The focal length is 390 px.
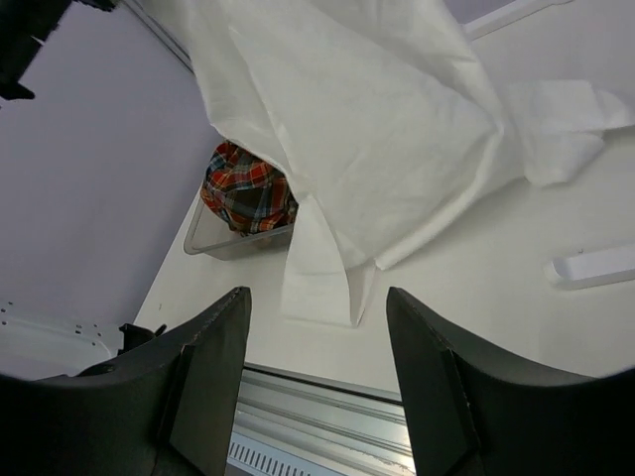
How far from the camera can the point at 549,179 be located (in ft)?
1.52

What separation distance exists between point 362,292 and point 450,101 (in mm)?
286

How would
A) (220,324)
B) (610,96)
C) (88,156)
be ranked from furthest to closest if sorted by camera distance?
(88,156) → (610,96) → (220,324)

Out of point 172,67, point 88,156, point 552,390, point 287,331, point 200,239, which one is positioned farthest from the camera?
point 172,67

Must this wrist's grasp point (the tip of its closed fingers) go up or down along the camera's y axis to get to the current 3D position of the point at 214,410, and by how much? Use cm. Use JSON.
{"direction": "down", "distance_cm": 2.5}

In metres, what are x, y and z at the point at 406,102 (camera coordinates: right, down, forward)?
(0.090, -0.148, 0.412)

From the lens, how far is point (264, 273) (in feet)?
2.35

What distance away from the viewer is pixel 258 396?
1.901 feet

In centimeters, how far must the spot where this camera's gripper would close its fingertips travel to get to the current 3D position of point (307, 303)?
46.6

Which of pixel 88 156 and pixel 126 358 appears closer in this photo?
pixel 126 358

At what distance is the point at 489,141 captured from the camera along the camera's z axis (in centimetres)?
41.0

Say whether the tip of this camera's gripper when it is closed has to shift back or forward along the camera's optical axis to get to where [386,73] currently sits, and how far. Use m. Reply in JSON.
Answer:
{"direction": "forward", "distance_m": 0.259}

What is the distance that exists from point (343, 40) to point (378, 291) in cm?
32.5

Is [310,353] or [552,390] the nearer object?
[552,390]

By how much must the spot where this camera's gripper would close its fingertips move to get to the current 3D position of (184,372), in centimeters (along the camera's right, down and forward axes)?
(-2.7, 0.8, -6.9)

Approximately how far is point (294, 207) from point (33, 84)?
0.60 meters

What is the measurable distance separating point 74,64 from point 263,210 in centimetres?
56.8

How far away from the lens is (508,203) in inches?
20.08

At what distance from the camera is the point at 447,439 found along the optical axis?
80 mm

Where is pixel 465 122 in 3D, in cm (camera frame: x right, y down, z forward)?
(15.1, -12.6, 40.6)

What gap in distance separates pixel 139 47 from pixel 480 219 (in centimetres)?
92.2

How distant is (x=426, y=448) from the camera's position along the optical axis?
0.10 metres

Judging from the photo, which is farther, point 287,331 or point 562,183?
point 287,331

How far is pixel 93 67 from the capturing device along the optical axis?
872 millimetres

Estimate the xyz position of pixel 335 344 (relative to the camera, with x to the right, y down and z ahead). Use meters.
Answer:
(0.020, 0.145, 0.551)

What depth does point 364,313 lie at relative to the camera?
550mm

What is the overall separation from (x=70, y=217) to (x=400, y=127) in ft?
2.45
